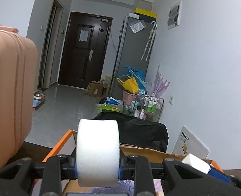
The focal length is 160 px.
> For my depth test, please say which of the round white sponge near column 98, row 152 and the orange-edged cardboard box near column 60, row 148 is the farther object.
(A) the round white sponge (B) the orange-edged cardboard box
(B)
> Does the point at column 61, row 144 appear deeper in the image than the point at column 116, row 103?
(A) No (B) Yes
(A)
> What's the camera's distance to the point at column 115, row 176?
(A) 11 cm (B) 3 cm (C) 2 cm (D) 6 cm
(A)
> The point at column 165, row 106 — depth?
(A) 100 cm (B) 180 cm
(B)
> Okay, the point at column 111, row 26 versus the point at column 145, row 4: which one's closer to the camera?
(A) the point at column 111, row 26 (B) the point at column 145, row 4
(B)
